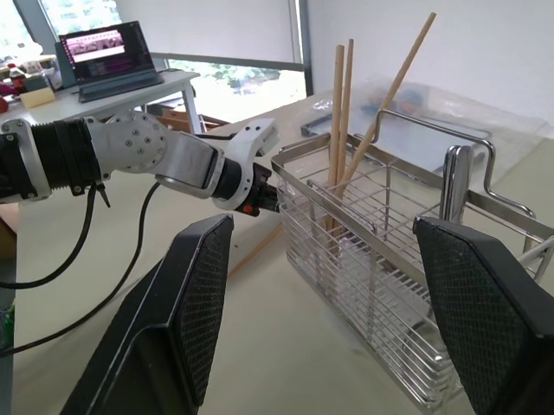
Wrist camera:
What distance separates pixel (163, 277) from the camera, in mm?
Close to 66 mm.
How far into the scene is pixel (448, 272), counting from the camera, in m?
Approximately 0.081 m.
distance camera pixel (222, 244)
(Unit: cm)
That's 9.1 cm.
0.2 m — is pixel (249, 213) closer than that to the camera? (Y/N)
N.
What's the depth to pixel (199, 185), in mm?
The depth is 360 mm.
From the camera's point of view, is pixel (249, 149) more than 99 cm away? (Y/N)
N.
